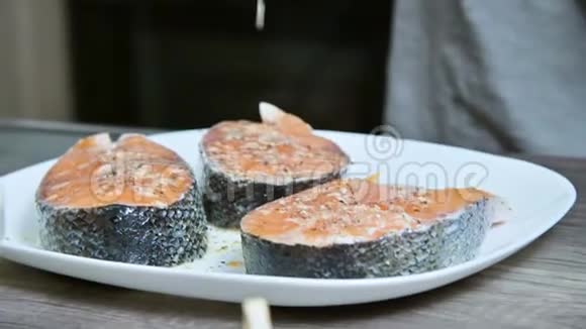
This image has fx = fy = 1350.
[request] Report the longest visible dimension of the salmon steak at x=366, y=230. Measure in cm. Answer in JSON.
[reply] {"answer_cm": 13.0}
